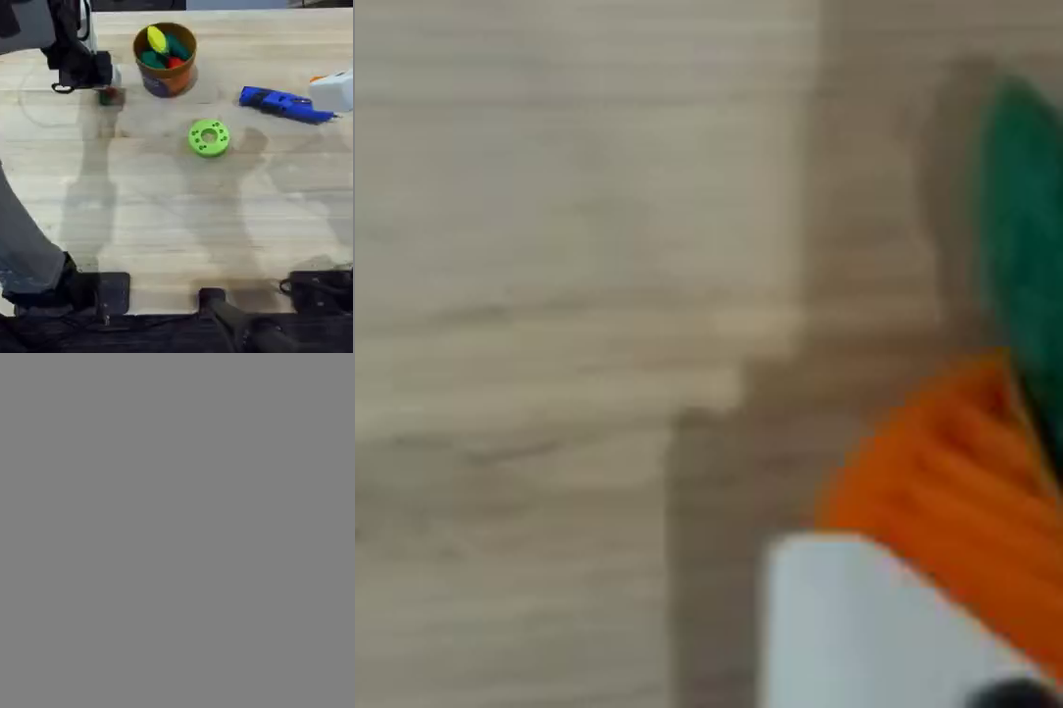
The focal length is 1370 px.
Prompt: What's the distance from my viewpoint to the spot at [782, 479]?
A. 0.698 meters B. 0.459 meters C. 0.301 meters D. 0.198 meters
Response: D

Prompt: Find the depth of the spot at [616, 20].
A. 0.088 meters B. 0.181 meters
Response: B

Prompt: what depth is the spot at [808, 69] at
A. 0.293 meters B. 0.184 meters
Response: B

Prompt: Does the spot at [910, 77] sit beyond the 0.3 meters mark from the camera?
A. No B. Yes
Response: A

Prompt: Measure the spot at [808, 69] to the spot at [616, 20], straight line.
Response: 0.026 meters

